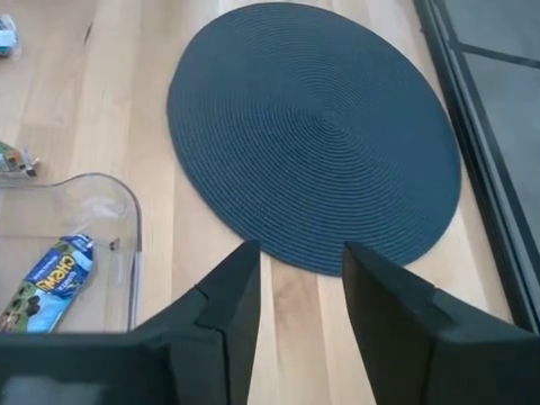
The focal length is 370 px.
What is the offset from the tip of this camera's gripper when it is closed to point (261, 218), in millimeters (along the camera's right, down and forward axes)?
(-16, -1, 258)

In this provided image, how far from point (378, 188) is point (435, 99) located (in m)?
0.20

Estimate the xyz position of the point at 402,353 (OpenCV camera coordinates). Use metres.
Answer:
(0.025, 0.029, 0.070)

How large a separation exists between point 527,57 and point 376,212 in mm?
2792

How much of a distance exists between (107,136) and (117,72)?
0.08 m

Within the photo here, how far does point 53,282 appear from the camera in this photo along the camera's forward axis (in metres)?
0.27

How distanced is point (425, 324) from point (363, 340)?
2.9cm

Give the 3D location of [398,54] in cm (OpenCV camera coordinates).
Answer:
(19.2, -22.0, 54.2)

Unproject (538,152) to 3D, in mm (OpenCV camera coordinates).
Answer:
(1544, -288, 2110)

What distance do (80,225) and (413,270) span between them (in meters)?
0.34

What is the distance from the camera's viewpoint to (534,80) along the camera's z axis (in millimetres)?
2399

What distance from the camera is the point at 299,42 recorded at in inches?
19.06

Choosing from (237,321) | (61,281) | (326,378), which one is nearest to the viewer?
(237,321)

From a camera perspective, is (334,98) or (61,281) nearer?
(61,281)

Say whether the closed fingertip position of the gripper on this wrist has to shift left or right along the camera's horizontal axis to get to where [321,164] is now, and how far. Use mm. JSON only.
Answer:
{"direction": "right", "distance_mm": 51}

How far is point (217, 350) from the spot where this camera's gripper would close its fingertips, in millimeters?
52

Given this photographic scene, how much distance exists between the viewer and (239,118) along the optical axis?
405 mm

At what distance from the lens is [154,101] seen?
381 millimetres

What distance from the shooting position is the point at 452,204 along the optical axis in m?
0.46

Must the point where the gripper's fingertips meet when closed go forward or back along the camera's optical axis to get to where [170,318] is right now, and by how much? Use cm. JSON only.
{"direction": "back", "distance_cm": 4.8}

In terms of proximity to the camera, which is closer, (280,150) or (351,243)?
(351,243)

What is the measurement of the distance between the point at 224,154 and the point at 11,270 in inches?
8.39

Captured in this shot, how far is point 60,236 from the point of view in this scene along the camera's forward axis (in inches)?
11.88

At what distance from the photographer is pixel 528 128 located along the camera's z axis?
7.103 ft

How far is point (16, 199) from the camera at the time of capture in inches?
11.86

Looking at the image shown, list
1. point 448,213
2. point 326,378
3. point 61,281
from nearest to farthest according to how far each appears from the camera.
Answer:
point 61,281
point 326,378
point 448,213

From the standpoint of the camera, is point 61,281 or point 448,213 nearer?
point 61,281
